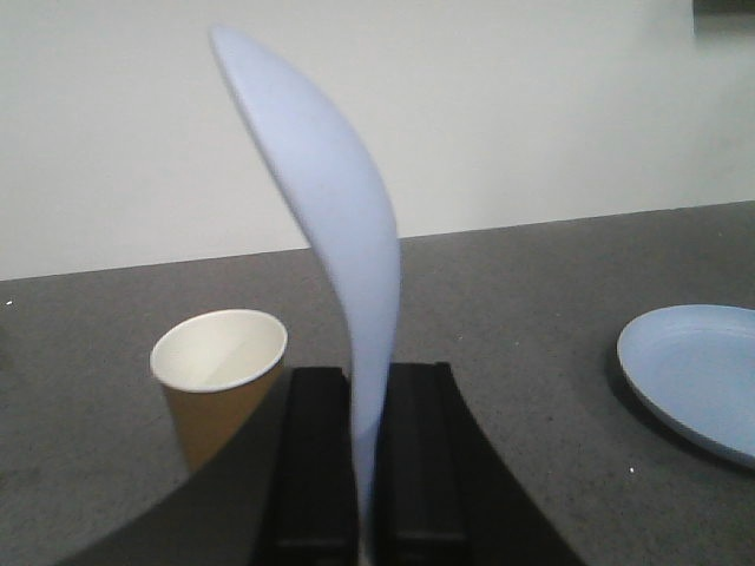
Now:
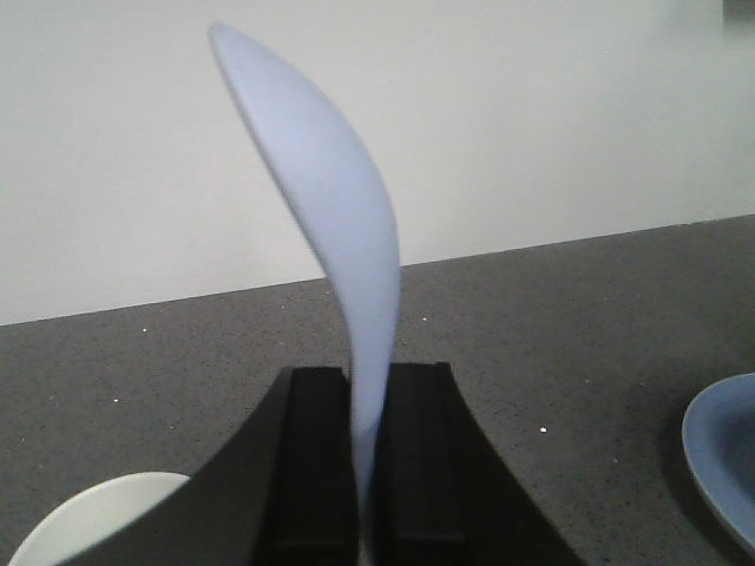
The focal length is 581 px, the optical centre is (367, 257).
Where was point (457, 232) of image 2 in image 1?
[466, 210]
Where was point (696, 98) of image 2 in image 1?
[674, 98]
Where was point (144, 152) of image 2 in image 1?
[216, 135]
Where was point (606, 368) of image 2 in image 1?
[577, 307]
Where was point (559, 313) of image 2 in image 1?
[546, 270]
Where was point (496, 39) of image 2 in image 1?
[497, 48]
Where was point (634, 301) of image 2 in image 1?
[611, 263]
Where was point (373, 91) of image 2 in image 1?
[396, 89]
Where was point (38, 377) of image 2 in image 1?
[132, 304]
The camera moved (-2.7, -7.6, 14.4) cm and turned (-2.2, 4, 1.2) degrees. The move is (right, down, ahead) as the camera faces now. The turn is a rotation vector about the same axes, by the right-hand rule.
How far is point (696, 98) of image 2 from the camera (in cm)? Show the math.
Same point in image 1: (674, 98)
Lens distortion: small
With the camera's turn undone = (674, 98) rotated by (2.2, -4, -1.2) degrees = (623, 74)
Disparity in x = 623 - 696 = -73 px
Pixels from centre = 623 - 367 = 256 px
Depth = (focal length * move right - pixels from centre * move ahead) / disparity = (581 * (-2.7) - 256 * 14.4) / (-73) = (-1568.7 - 3686.4) / (-73) = -5255.1 / (-73) = 72.0 cm
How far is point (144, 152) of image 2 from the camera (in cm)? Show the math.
Same point in image 1: (216, 135)
Lens distortion: small
With the camera's turn undone = (216, 135) rotated by (2.2, -4, -1.2) degrees = (167, 112)
Disparity in y = 112 - 152 = -40 px
Pixels from centre = 112 - 257 = -145 px
Depth = (focal length * move down - pixels from centre * move ahead) / disparity = (581 * (-7.6) - (-145) * 14.4) / (-40) = (-4415.6 - (-2088)) / (-40) = -2327.6 / (-40) = 58.2 cm
